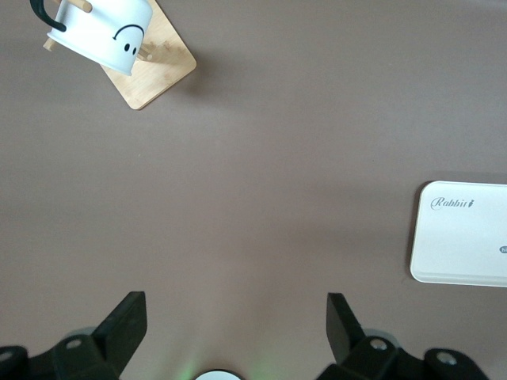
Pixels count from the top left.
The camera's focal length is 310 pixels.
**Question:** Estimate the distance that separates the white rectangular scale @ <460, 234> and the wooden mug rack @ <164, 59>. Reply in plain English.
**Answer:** The 3D distance between the white rectangular scale @ <460, 234> and the wooden mug rack @ <164, 59> comes to 27.7 inches.

